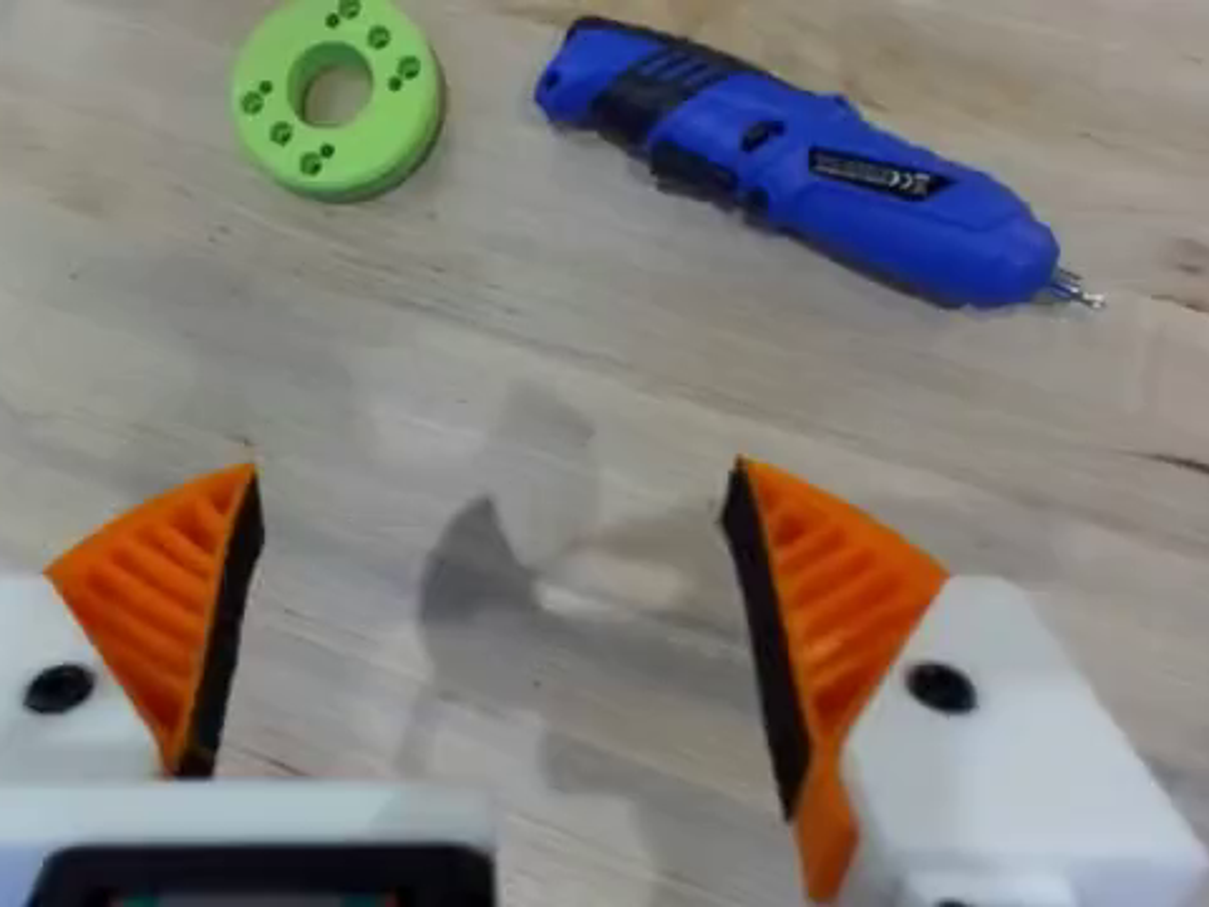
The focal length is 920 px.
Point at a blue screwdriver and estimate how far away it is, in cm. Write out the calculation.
Location: (754, 142)
Endpoints: (558, 55), (1082, 284)
Size in the image = sqrt((1082 - 558)^2 + (284 - 55)^2) = 572 px
Real size: about 22.6 cm
Depth = focal length * real size / size in the image = 920 * 22.6 / 572 = 36.3 cm
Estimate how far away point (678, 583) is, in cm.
37.5
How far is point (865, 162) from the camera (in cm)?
33.8
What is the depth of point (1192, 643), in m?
0.349
